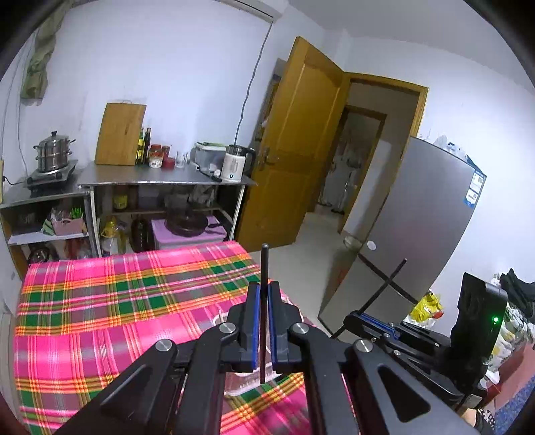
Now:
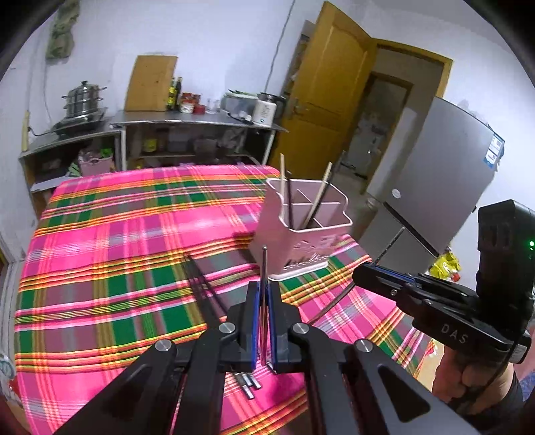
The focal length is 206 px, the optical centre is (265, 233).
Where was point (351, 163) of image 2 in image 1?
[327, 200]
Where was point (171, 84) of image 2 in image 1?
[139, 136]
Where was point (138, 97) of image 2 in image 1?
[108, 150]
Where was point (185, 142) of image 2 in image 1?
[156, 197]
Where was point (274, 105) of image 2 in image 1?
[243, 159]
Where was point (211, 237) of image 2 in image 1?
hidden
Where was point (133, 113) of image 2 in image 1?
[103, 167]
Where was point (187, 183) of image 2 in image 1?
[147, 280]
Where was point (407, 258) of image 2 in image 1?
[385, 308]
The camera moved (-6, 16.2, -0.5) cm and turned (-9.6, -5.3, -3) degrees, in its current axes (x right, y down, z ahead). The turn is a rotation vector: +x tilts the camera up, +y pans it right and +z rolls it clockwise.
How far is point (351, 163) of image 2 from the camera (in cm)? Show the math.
Same point in image 1: (327, 200)
Lens distortion: too large to triangulate
Depth by eye ≈ 351.7 cm
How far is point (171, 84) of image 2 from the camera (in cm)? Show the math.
Same point in image 1: (139, 136)
Lens distortion: too large to triangulate
Depth by eye ≈ 106.3 cm
